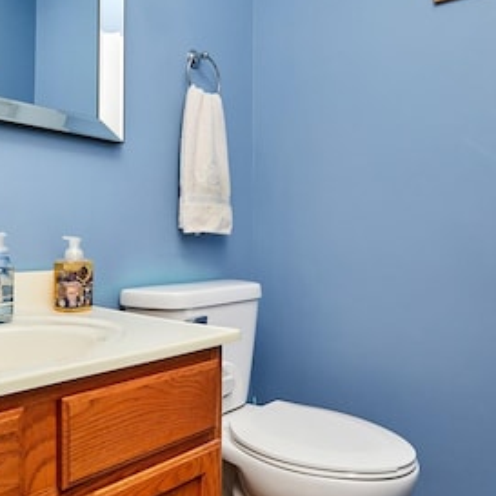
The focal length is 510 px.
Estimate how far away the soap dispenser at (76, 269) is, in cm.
111.4
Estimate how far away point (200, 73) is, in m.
1.534
